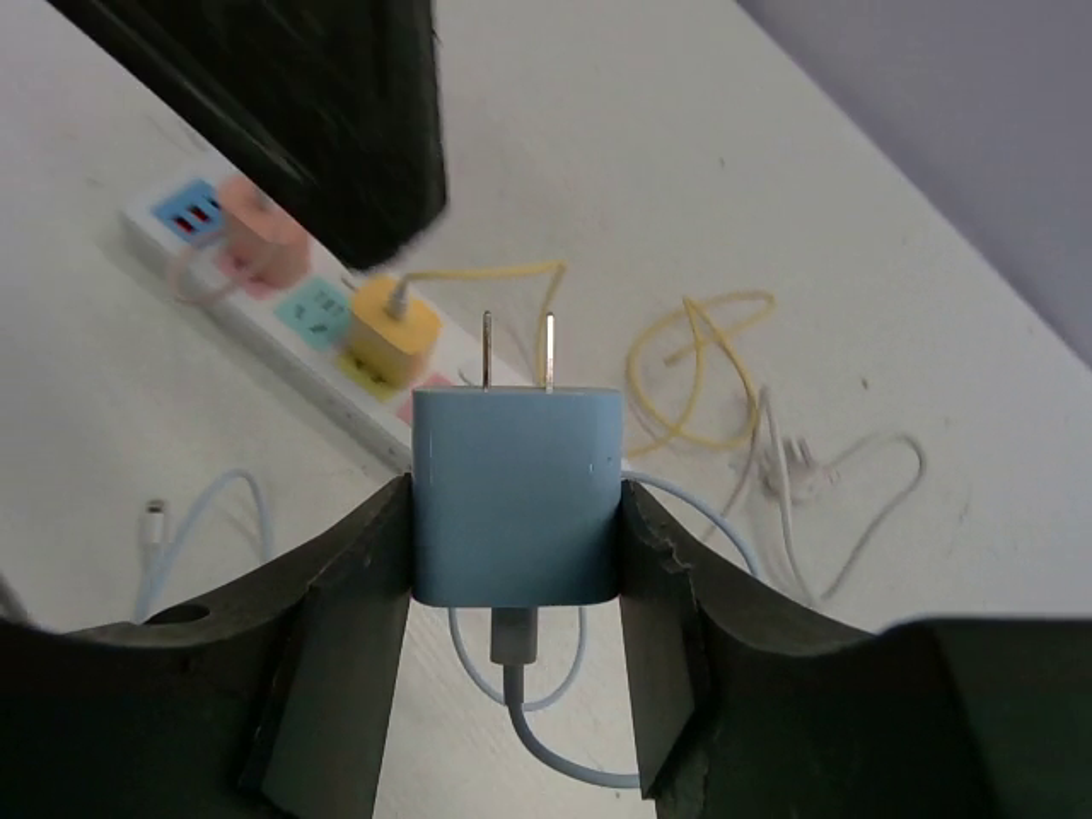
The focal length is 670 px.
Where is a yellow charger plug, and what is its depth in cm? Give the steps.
Pixel: (393, 345)
Opposite edges: (352, 302), (428, 359)
Apparent span = √((428 - 352)² + (359 - 302)²) = 95 px
Actual span ≈ 4.4 cm
Depth = focal length × actual span / apparent span = 670 × 4.4 / 95 = 31.0 cm
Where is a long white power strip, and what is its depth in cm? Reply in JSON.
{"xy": [294, 328], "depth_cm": 34.6}
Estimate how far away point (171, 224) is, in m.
0.348
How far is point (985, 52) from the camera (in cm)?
51.7
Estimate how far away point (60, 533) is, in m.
0.306
